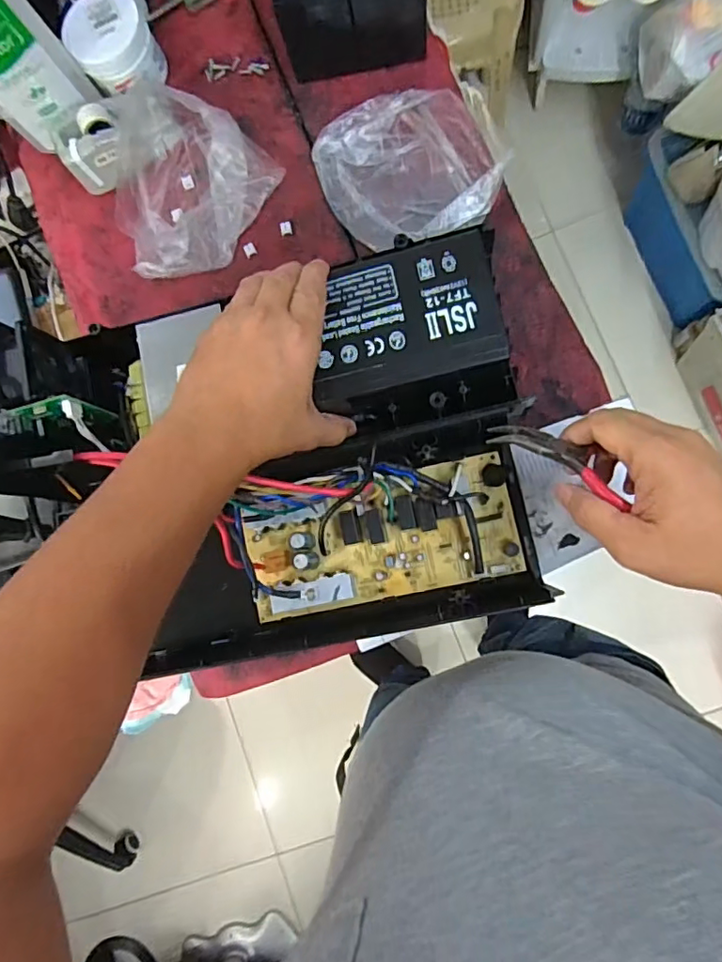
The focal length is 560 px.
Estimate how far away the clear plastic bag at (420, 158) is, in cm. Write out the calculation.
Endpoints: (322, 192), (498, 139)
True size: about 17.0 cm
Size in the image = sqrt((498 - 322)^2 + (192 - 139)^2) = 184 px
Depth = focal length * true size / size in the image = 560 * 17.0 / 184 = 51.7 cm
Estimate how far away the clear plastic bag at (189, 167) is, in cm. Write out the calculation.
Endpoints: (158, 82), (158, 279)
True size: about 18.6 cm
Size in the image = 279 - 82 = 197 px
Depth = focal length * true size / size in the image = 560 * 18.6 / 197 = 52.9 cm
